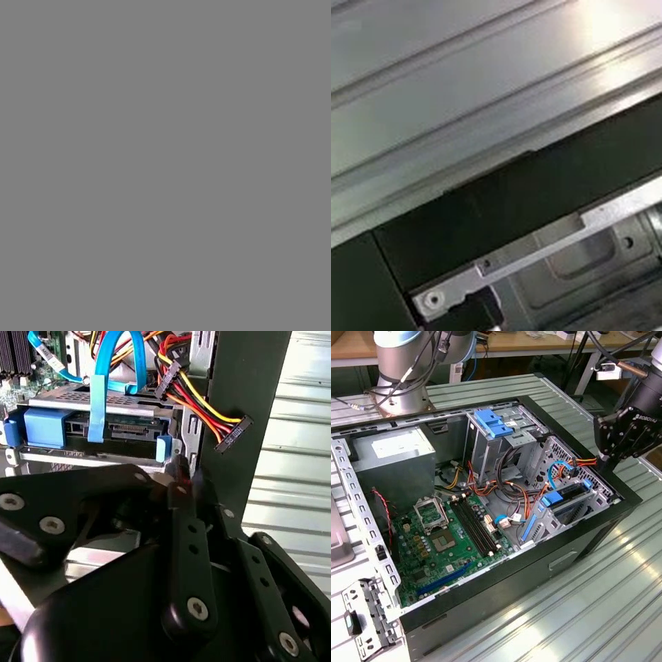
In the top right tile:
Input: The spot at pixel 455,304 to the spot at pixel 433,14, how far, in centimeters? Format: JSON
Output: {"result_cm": 22.1}
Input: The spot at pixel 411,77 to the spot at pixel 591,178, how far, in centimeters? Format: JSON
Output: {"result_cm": 20.0}
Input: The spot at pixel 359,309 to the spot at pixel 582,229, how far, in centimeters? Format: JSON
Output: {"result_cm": 6.4}
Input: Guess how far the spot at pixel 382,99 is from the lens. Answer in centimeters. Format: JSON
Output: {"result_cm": 35.8}
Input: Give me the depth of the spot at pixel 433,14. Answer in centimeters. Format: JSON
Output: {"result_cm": 36.6}
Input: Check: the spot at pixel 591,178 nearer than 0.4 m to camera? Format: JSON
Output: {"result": true}
